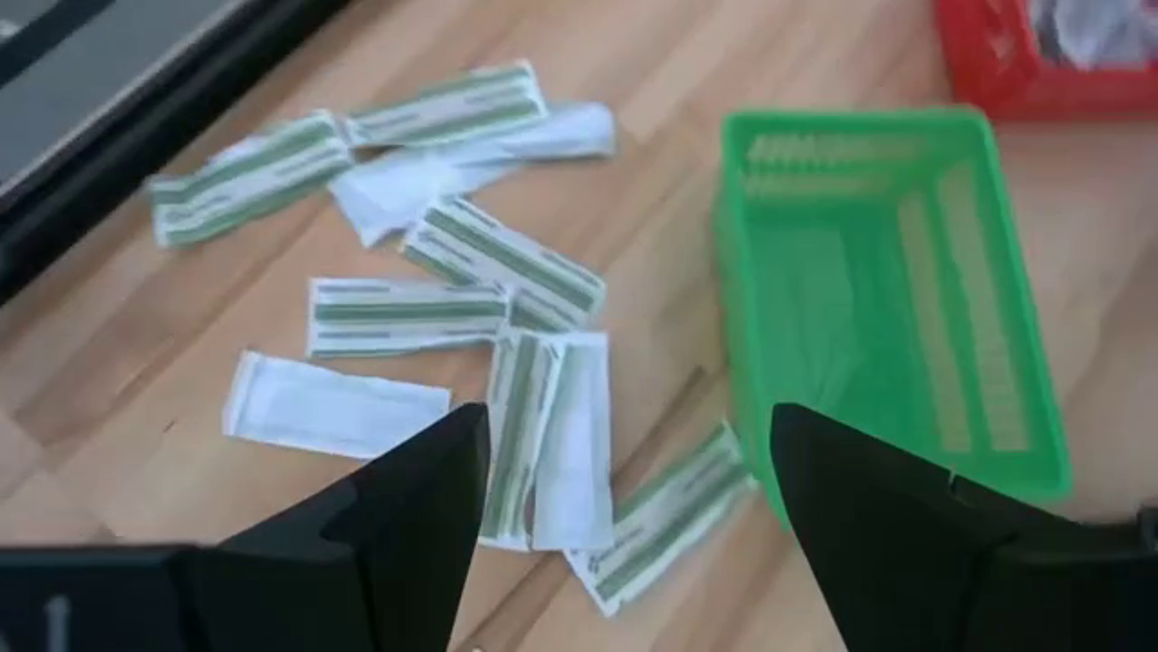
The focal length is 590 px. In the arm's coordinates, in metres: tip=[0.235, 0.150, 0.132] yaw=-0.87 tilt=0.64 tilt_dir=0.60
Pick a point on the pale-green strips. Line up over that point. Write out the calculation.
Pale-green strips: pixel (516, 263)
Going straight down, the gripper lands at: (586, 470)
Offset right in the picture ~ -0.031 m
Offset up in the picture ~ 0.089 m
Picture right, in the arm's axes = (cos(yaw), sin(yaw)) = (cos(-0.87), sin(-0.87)) = (0.645, -0.764)
Picture up, in the arm's axes = (-sin(yaw), cos(yaw)) = (0.764, 0.645)
Move = offset right * picture right + offset up * picture up = -0.031 * (0.645, -0.764) + 0.089 * (0.764, 0.645) = (0.048, 0.081) m
Target = tip + move = (0.235, 0.150) + (0.048, 0.081) = (0.283, 0.231) m
Length of the move = sqrt(0.048**2 + 0.081**2) = 0.094 m
Lined up already (within 0.02 m)? 0.094 >= 0.02, so no
